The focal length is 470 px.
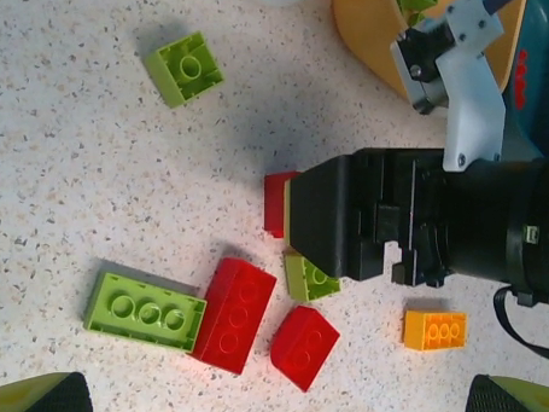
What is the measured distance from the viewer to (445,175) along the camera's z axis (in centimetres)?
21.7

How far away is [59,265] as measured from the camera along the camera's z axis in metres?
0.243

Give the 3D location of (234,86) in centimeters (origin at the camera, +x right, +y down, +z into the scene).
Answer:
(-2.6, -7.8, 31.1)

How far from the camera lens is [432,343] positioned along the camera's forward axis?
1.313 feet

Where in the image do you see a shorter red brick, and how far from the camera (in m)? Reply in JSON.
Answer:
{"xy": [303, 347], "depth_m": 0.309}

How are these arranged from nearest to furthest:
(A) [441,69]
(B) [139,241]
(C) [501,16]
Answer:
(A) [441,69] → (B) [139,241] → (C) [501,16]

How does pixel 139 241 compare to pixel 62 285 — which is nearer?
pixel 62 285

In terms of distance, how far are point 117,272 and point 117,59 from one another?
0.119 m

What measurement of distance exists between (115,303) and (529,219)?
20.1 centimetres

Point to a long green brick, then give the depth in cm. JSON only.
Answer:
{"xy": [146, 309], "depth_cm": 26.1}

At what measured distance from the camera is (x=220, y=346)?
270mm

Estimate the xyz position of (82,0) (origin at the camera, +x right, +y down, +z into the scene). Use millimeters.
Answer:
(-104, -111, 256)

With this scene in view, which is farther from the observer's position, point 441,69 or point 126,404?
point 126,404

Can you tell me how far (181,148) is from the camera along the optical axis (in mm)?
287

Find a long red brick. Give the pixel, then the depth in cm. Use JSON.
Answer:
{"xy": [235, 313], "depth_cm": 27.9}

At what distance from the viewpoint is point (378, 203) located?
21.5 centimetres

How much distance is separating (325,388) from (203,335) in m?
0.128

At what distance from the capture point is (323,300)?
351 millimetres

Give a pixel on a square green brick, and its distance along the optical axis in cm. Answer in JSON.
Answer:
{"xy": [185, 67], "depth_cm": 27.5}

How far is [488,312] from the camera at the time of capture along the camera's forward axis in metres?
0.486

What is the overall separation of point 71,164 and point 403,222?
0.172m
